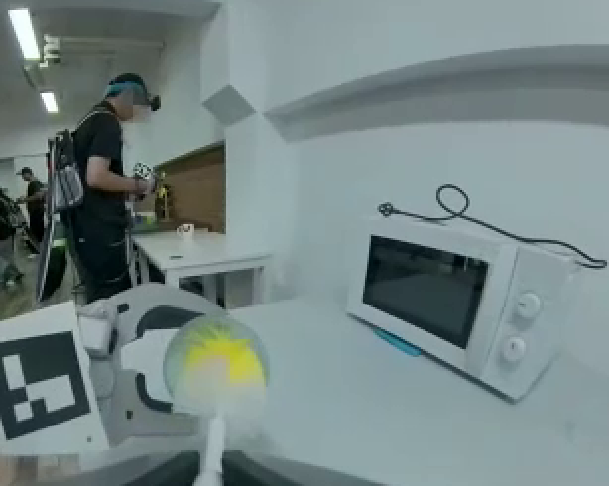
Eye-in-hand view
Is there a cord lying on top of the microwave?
Yes, a dark cord is lying on top of it.
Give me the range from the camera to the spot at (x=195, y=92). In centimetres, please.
240
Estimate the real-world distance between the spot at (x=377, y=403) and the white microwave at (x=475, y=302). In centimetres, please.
24
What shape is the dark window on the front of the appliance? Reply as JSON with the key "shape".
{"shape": "rectangle"}
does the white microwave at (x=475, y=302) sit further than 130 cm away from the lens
No.
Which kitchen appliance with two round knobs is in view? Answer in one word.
Microwave
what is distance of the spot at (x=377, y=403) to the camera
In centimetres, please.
44
